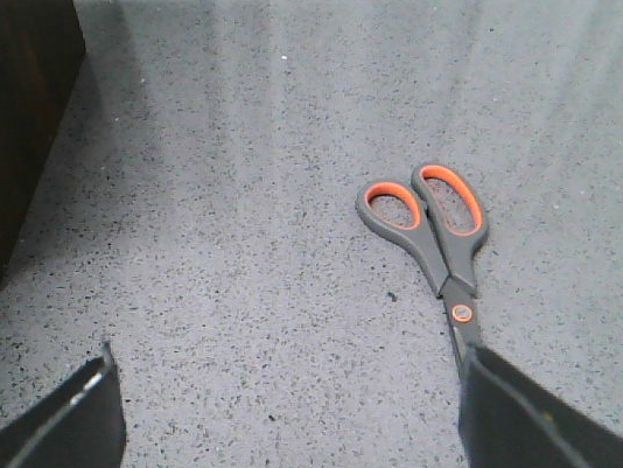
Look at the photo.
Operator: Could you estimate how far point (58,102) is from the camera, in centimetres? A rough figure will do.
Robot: 41
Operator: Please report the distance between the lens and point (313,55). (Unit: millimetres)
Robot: 489
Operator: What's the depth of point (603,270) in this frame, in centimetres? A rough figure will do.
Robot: 35
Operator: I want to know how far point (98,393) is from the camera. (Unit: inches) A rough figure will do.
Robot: 4
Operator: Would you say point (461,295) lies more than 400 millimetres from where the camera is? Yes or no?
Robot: no
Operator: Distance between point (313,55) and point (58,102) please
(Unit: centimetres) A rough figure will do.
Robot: 21
